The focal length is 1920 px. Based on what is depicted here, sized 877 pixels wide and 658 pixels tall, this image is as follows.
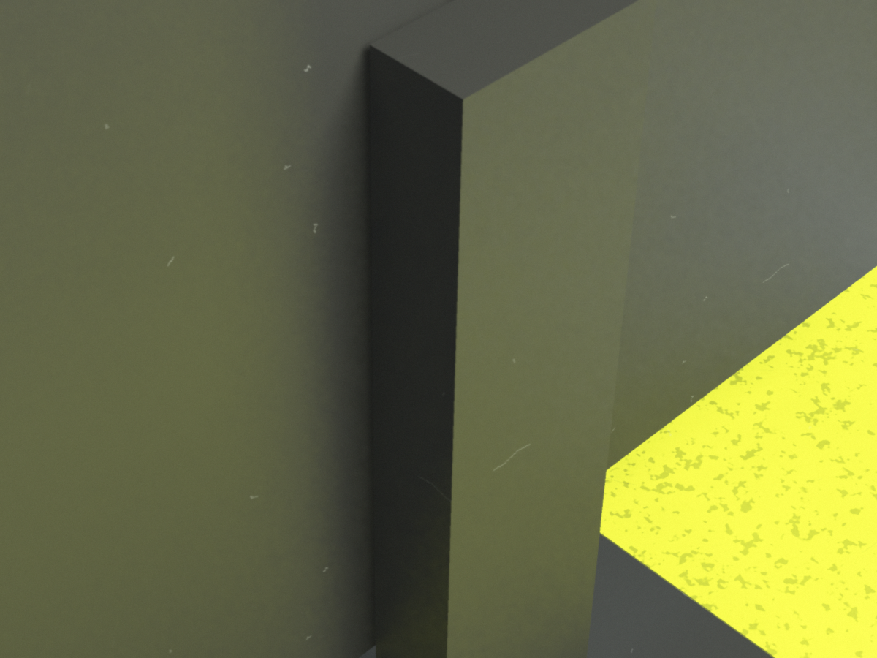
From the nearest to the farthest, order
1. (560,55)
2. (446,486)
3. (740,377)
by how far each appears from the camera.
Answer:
(560,55) → (446,486) → (740,377)

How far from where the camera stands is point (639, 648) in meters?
0.599

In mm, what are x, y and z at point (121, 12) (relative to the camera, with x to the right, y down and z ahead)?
(-52, -52, 316)

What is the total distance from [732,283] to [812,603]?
0.474 feet

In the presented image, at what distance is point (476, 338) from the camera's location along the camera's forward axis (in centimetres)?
39.6

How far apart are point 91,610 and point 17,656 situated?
18mm

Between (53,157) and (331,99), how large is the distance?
6.5 cm

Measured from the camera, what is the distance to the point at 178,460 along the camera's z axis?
0.388 meters

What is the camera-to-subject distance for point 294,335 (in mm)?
396

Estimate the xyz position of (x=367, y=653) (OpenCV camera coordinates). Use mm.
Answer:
(-22, 101, 596)

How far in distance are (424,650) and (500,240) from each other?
0.126 meters

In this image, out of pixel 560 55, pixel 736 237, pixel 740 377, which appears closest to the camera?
pixel 560 55

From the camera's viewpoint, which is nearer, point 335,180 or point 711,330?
point 335,180

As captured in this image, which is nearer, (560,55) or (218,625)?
(560,55)

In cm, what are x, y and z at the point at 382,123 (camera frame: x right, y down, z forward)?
(-1.1, -4.0, 37.4)

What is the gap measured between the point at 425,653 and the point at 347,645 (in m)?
0.022

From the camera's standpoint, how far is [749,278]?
0.540 meters

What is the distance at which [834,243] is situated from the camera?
571mm

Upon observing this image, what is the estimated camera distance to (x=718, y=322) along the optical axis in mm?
539

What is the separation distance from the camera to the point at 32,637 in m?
0.382

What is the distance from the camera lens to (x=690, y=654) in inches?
23.54

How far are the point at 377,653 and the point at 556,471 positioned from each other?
73 millimetres
